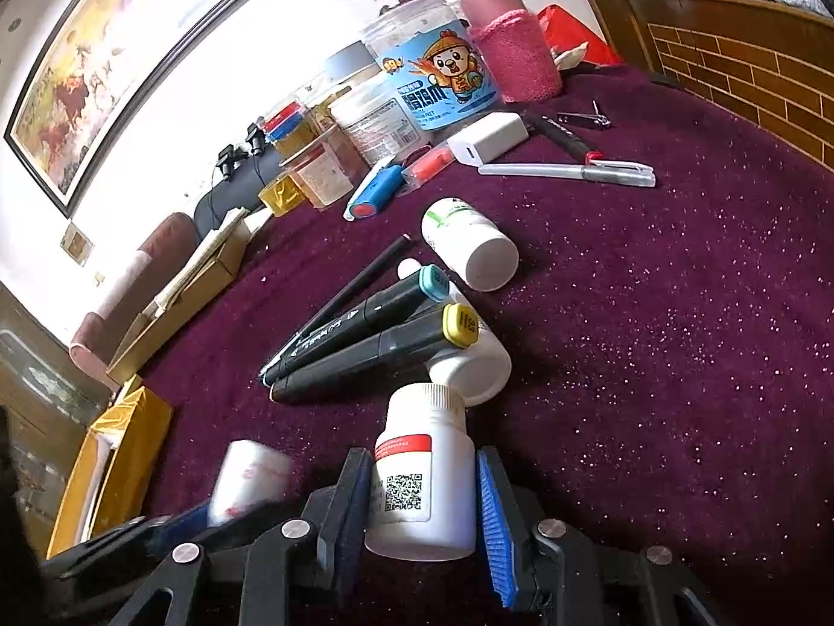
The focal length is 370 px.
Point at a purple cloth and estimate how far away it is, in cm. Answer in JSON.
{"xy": [687, 349], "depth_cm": 11.2}
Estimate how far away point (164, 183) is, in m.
1.47
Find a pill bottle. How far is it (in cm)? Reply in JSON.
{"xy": [425, 471], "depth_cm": 10.6}
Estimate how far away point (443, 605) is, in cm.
10.6
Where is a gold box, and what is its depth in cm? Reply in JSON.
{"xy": [114, 458], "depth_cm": 23.7}
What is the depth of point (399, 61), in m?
0.27
